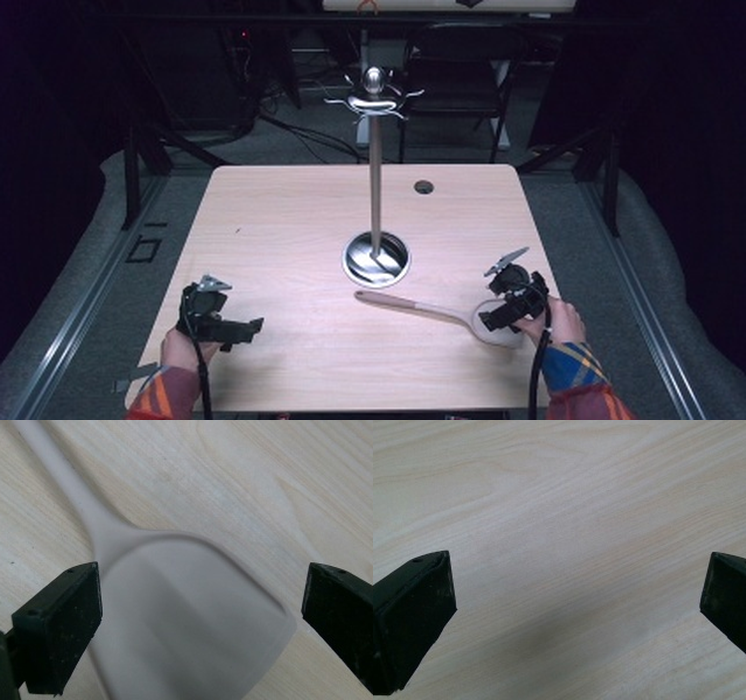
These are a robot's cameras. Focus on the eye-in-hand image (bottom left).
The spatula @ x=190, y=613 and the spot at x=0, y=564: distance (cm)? approx. 10.9 cm
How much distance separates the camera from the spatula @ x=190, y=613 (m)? approx. 0.145 m
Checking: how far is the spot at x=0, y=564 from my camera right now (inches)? approx. 5.4 in
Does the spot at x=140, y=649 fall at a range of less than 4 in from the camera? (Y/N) N
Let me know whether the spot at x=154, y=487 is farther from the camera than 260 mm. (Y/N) N
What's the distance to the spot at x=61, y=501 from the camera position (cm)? approx. 14.3 cm
